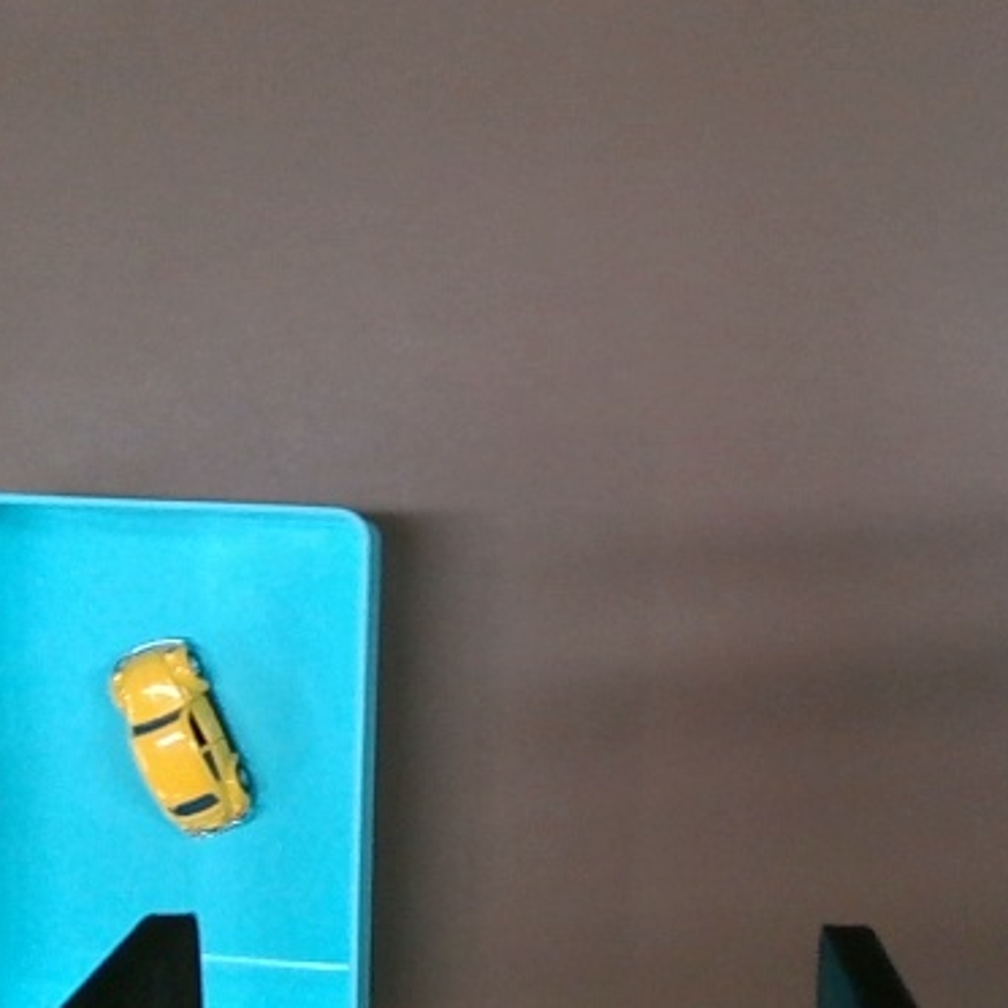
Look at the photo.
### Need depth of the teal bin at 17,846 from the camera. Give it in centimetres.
60.2

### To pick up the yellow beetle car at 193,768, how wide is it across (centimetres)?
4.6

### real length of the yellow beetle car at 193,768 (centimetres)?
11.0

